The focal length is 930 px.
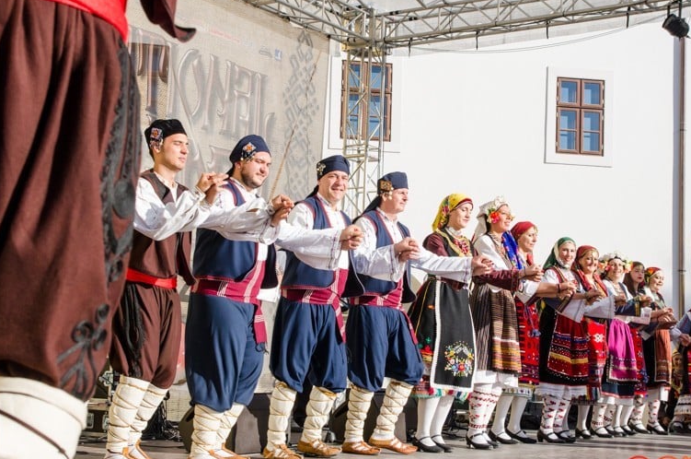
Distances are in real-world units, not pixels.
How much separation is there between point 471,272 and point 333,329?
118 centimetres

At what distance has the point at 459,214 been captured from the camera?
6.12 meters

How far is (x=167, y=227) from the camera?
3586 mm

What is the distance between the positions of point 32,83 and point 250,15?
7.25 meters

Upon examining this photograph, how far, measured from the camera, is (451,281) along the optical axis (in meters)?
5.94

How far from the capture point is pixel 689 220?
12.7 meters

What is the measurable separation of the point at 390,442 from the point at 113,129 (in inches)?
184

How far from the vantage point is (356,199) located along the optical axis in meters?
9.39

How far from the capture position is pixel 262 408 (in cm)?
534

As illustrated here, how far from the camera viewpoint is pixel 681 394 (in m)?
9.34

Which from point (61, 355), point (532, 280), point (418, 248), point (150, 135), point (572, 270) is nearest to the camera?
point (61, 355)

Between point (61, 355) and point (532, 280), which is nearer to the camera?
point (61, 355)

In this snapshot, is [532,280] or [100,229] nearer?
[100,229]

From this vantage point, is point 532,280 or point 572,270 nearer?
point 532,280

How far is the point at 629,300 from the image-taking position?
315 inches

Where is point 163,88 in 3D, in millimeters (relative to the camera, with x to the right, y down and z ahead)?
(-1482, -1142, 7561)

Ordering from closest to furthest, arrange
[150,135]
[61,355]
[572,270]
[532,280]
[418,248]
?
[61,355]
[150,135]
[418,248]
[532,280]
[572,270]

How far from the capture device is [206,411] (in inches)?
167

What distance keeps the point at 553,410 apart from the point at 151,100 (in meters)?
3.97

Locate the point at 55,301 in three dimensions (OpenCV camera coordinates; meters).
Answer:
(-0.33, 0.08, 1.04)

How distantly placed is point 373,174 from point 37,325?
8.82 meters

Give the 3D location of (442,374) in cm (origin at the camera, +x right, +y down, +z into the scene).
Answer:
(61, 91, 585)

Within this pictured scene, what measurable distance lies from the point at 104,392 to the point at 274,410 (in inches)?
56.9
